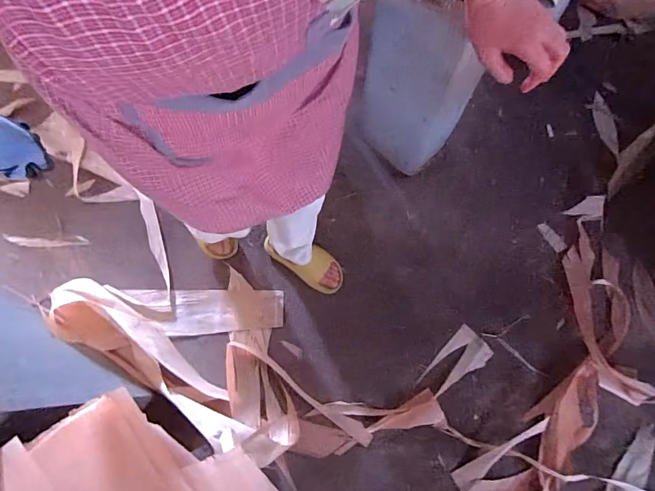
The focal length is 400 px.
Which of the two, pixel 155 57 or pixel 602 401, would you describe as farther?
pixel 602 401

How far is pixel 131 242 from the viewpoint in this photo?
1221mm

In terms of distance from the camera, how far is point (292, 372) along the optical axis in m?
1.10

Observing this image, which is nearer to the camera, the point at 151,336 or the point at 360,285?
the point at 151,336

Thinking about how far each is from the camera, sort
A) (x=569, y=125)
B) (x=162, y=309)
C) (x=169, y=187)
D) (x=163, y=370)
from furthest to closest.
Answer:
(x=569, y=125), (x=162, y=309), (x=163, y=370), (x=169, y=187)

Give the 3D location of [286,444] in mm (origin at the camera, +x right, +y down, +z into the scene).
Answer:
(-105, 507, 1012)

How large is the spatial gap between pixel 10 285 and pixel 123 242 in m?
0.32

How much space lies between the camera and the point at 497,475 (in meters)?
1.04

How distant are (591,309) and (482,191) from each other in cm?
48.8

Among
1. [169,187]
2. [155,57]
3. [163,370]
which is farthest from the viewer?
[163,370]

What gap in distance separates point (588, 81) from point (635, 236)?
1.931 feet

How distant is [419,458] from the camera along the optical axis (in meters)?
1.06

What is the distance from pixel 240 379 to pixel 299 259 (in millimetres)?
368

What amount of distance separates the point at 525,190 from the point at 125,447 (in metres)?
1.33

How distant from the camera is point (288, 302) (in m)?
1.17

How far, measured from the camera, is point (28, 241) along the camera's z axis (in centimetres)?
121.8

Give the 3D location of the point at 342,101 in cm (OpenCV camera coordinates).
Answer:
(2.3, -22.2, 61.1)

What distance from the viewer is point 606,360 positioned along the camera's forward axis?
1138 mm

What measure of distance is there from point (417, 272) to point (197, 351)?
70.1 centimetres

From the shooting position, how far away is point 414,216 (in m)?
1.29

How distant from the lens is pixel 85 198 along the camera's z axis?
1260 millimetres

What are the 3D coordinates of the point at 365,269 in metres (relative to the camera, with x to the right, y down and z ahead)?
(0.118, 0.076, 1.240)

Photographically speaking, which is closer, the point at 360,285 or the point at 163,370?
the point at 163,370
